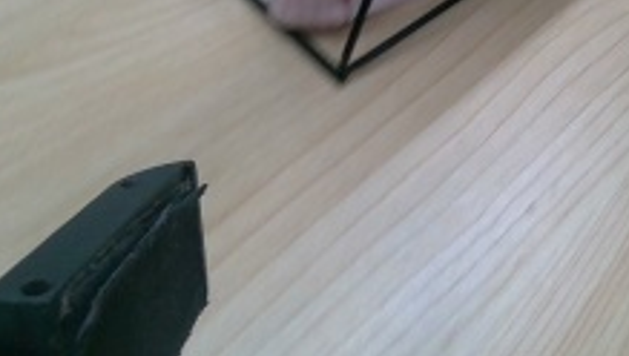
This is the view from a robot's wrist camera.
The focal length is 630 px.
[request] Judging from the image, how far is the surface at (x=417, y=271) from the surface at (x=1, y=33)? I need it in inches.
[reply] The distance of the surface at (x=417, y=271) from the surface at (x=1, y=33) is about 7.1 in.
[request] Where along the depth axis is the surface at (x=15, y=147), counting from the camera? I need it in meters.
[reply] The surface at (x=15, y=147) lies at roughly 0.219 m from the camera.
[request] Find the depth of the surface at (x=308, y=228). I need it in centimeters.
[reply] The camera is separated from the surface at (x=308, y=228) by 19.5 cm.
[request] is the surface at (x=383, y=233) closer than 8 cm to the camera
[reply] no
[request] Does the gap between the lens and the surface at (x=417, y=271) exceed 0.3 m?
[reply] no
